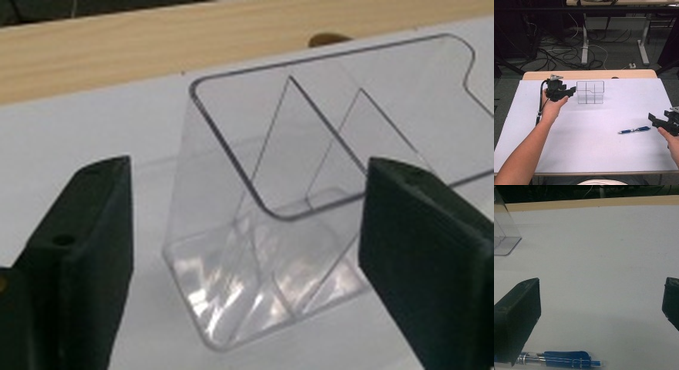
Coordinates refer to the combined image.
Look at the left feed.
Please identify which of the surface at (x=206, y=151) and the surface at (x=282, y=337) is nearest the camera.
the surface at (x=206, y=151)
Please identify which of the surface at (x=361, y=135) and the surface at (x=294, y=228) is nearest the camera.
the surface at (x=294, y=228)
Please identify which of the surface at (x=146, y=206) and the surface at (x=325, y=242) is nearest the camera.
the surface at (x=325, y=242)
